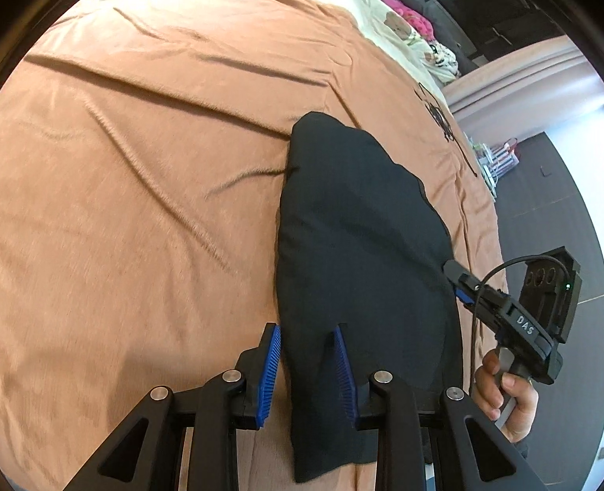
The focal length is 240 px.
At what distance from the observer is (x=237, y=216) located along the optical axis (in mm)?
141

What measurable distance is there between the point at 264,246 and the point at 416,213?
13.4cm

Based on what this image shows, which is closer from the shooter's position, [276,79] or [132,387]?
[132,387]

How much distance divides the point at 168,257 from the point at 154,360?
5.1 cm

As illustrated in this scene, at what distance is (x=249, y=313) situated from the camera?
0.126m

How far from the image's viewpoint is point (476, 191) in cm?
54.1

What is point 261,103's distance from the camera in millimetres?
188

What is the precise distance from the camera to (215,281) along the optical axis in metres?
0.121

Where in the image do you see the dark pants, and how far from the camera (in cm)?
(358, 246), 15.2 cm

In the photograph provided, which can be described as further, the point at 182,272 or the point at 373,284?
the point at 373,284

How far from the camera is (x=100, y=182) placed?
0.306ft

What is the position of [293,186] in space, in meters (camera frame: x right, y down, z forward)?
(-0.005, -0.039, 0.156)

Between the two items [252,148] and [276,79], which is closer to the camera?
[252,148]

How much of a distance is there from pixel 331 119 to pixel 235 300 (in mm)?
170

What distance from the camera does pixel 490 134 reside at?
3.991ft

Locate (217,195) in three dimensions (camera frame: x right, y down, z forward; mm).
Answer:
(-50, -31, 137)

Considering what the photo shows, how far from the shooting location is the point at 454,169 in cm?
46.9

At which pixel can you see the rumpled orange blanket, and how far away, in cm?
(144,190), 11.0 cm

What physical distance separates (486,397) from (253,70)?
1.294ft
